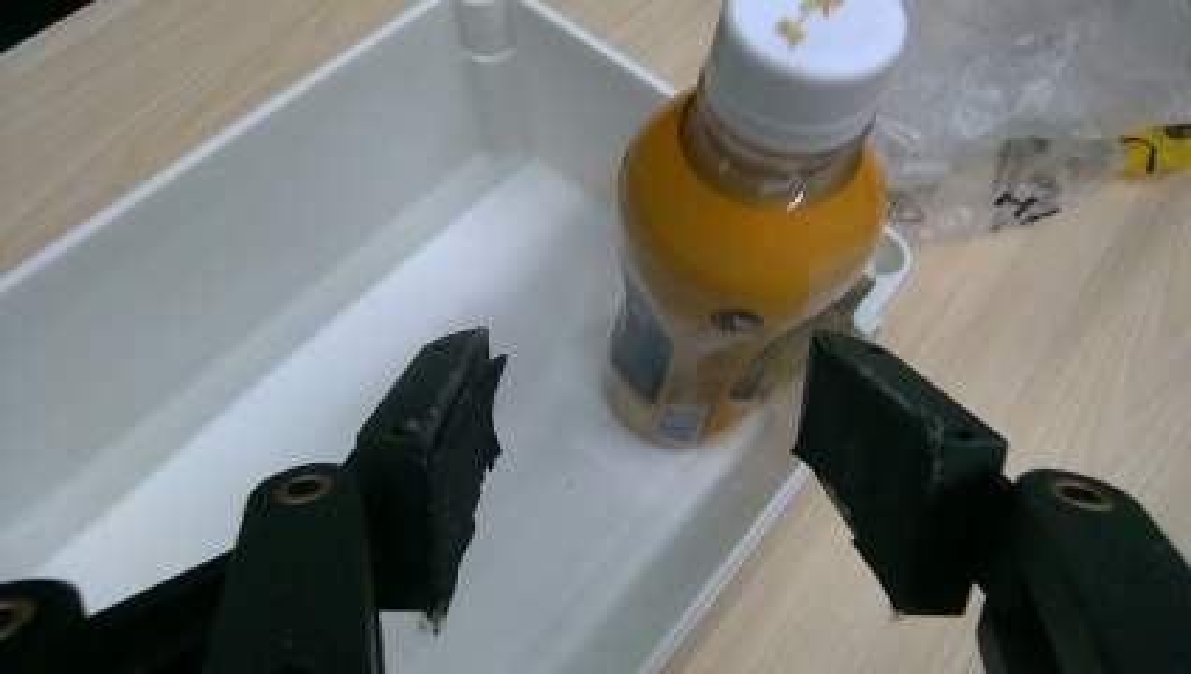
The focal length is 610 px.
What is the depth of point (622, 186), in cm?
12.9
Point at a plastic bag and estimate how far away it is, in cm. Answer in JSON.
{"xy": [1035, 119], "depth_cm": 25.5}
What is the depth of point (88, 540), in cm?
22.2
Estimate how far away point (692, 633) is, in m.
0.21
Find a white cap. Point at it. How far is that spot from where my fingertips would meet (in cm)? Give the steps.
Where the fingertips would meet: pixel (647, 377), depth ≈ 11.4 cm
White cap: pixel (799, 63), depth ≈ 9.2 cm
Ahead = object depth − fingertip depth = 9.2 − 11.4 = -2.2 cm
Right of the fingertips ≈ 2.1 cm
Down from the fingertips ≈ -4.9 cm
Straight-line distance = √(ahead² + right² + down²) = √((-2.2)² + 2.1² + (-4.9)²) = 5.8 cm
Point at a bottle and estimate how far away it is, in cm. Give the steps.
Pixel: (751, 197)
Opposite edges: (619, 203), (878, 234)
Size in pixels = √((878 − 619)² + (234 − 203)²) = 261 px
Actual size ≈ 5.3 cm
Depth = focal length × actual size ÷ size in pixels = 610 × 5.3 ÷ 261 = 12.4 cm
